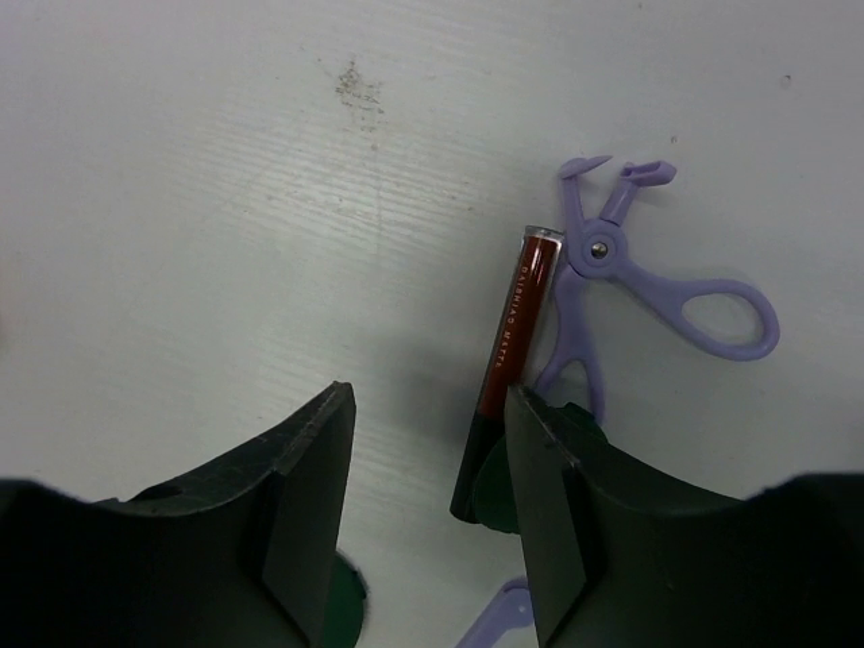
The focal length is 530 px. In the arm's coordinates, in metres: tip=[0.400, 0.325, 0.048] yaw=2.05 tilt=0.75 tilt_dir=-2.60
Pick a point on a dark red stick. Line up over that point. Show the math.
Dark red stick: pixel (508, 358)
Going straight down, the gripper lands at: (435, 368)
Gap right in the image ≈ 0.025 m
Gap up in the image ≈ 0.005 m
Image right, in the arm's axes = (cos(yaw), sin(yaw)) = (cos(2.05), sin(2.05)) = (-0.461, 0.887)
Image up, in the arm's axes = (-sin(yaw), cos(yaw)) = (-0.887, -0.461)
Move = gap right × image right + gap up × image up = 0.025 × (-0.461, 0.887) + 0.005 × (-0.887, -0.461) = (-0.016, 0.020) m
Target = tip + move = (0.400, 0.325) + (-0.016, 0.020) = (0.384, 0.345) m
Distance to move = √((-0.016)² + 0.020²) = 0.026 m
Already lined up (within 0.02 m)? 0.026 ≥ 0.02, so no
